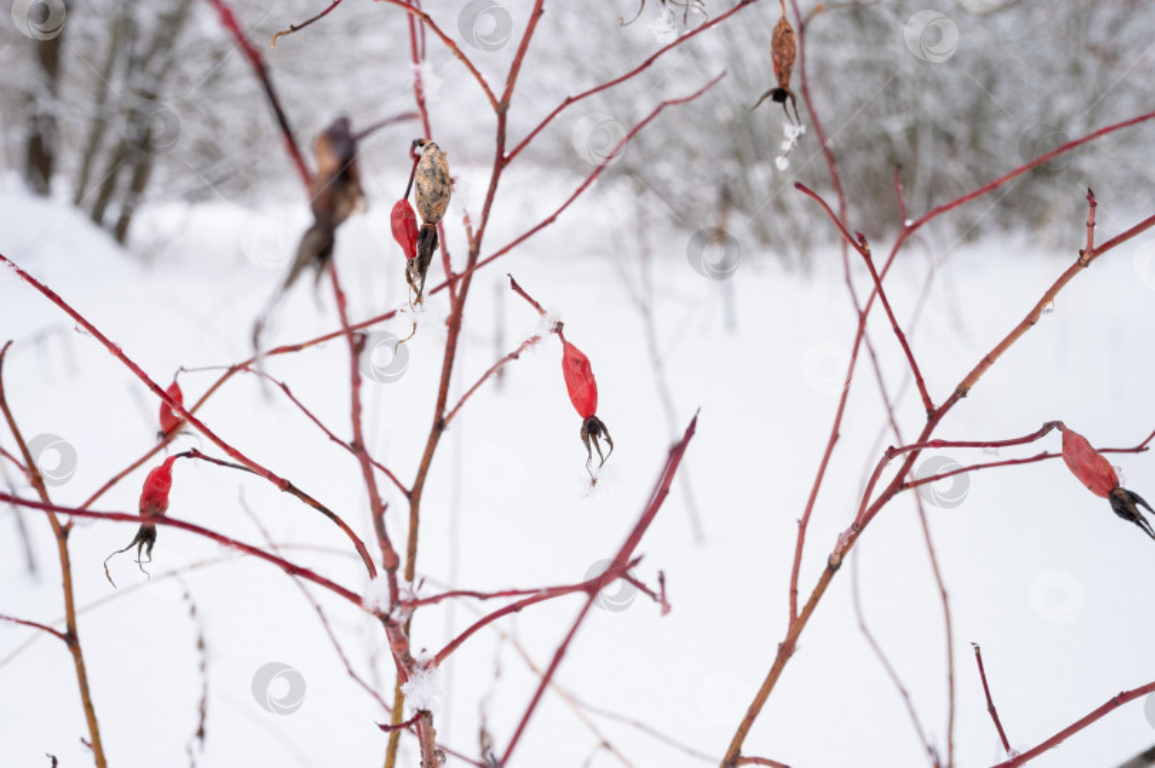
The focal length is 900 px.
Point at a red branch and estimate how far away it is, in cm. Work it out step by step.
Location: (988, 698)
Opposite edges: (973, 643), (1008, 754)
Size in pixels = √((1008 - 973)² + (754 - 643)²) = 116 px
Physical size ≈ 3.2 cm
Depth = focal length × physical size / size in pixels = 900 × 3.2 / 116 = 24.8 cm
